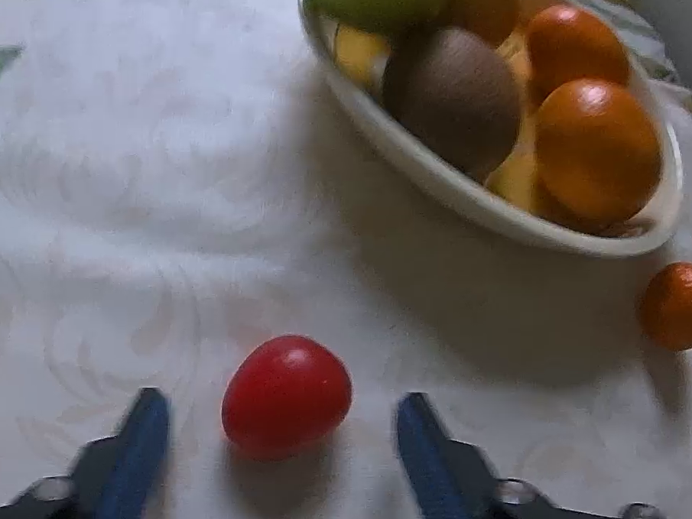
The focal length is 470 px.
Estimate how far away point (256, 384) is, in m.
0.114
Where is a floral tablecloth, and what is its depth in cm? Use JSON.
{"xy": [105, 179], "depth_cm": 15.5}
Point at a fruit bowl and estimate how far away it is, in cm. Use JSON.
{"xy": [510, 209], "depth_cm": 12.8}
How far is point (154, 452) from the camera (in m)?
0.105
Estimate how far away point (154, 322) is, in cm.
13.8
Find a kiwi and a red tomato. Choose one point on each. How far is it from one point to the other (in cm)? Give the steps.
Kiwi: at (453, 102), depth: about 13.5 cm
Red tomato: at (286, 397), depth: about 11.2 cm
Offset across the image: about 9.9 cm
Depth offset = 13.5 - 11.2 = 2.3 cm
Straight-line distance = sqrt(offset across the image^2 + depth offset^2) = sqrt(9.9^2 + 2.3^2) = 10.2 cm
